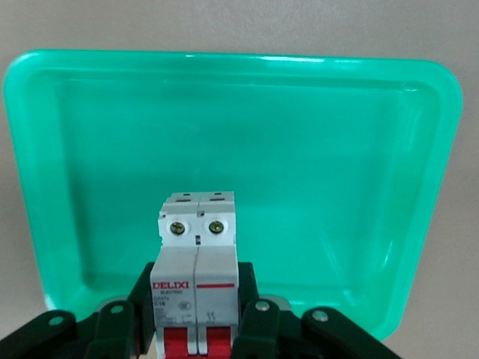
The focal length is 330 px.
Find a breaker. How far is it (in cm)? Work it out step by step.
Position in the image: (194, 275)
Edge pixels: (150, 277), (237, 274)
Size in the image = √((237 − 150)² + (277 − 274)²) = 87 px
True size ≈ 3.6 cm
Depth = focal length × true size ÷ size in the image = 330 × 3.6 ÷ 87 = 13.7 cm
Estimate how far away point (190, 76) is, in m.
0.25
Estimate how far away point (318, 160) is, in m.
0.28
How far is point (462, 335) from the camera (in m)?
0.34
